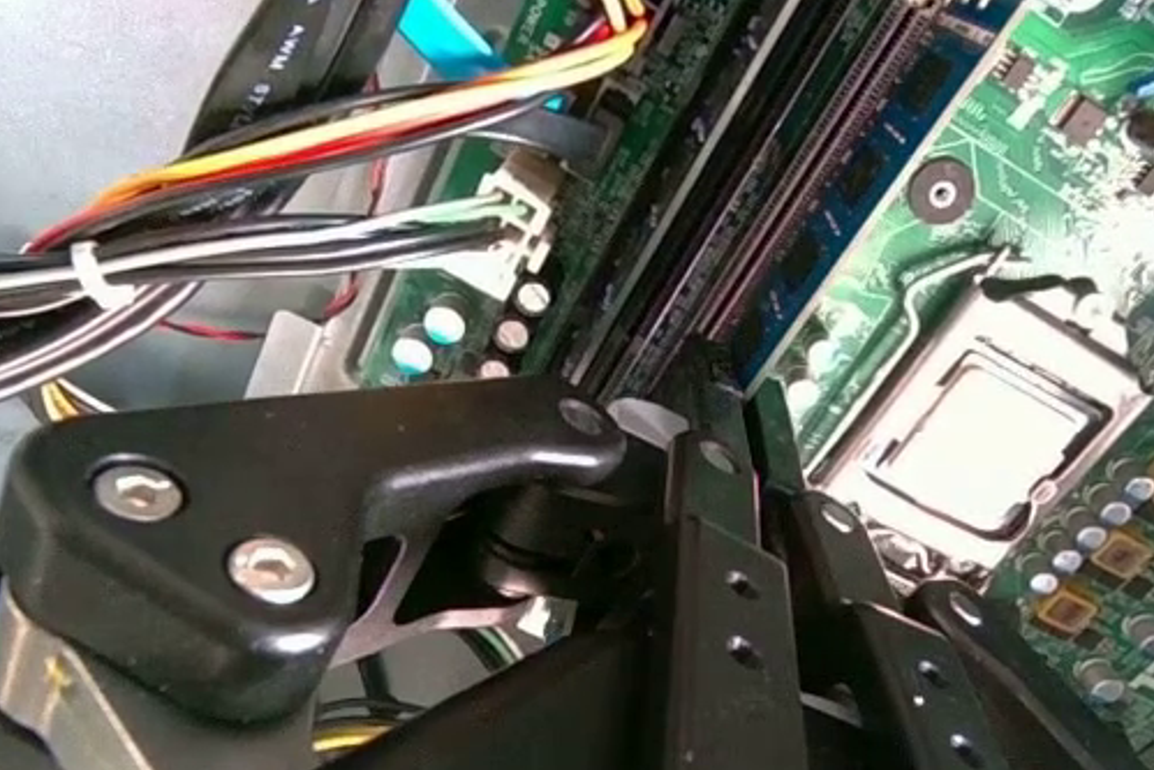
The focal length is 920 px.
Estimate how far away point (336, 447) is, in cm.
9.0
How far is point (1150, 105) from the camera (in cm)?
15.6
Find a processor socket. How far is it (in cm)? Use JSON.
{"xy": [970, 440], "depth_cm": 18.6}
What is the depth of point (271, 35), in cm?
10.6
